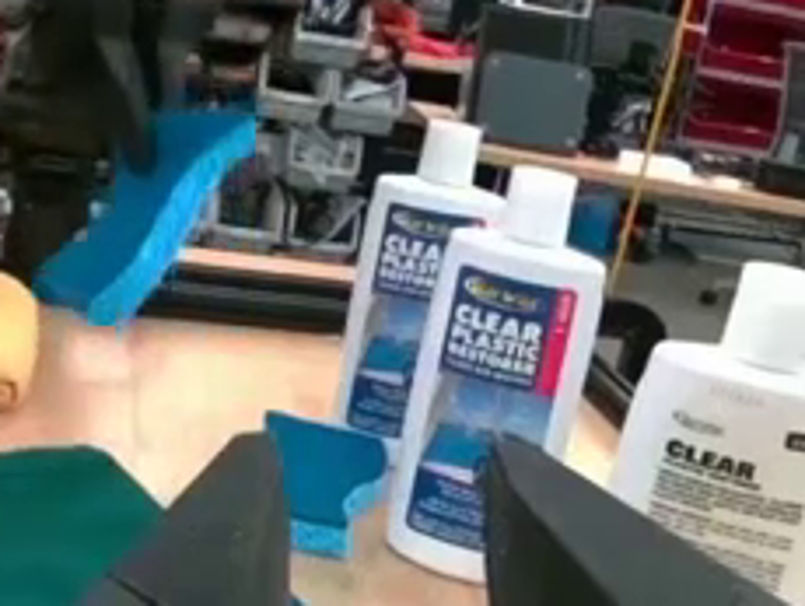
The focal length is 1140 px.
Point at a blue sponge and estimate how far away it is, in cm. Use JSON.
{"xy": [110, 299], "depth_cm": 47.7}
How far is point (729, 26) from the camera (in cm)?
476.8
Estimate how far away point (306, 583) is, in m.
0.47
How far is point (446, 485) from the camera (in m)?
0.49
